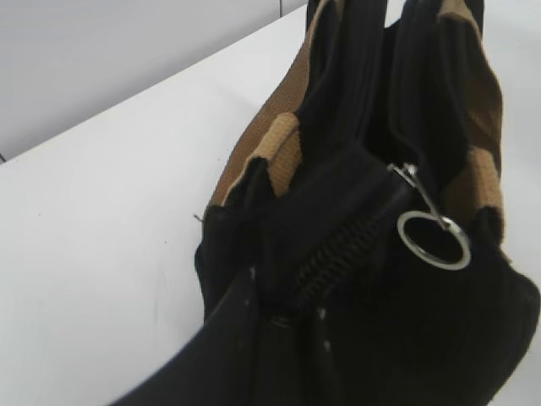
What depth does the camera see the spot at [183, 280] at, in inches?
Around 11.5 in
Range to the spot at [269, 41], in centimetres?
Around 45.3 cm
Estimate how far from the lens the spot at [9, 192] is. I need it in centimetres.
Around 35.1 cm
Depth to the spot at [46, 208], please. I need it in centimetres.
Around 33.8 cm
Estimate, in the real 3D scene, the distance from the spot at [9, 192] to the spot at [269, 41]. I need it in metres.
Around 0.290 m
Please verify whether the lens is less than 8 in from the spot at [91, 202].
No
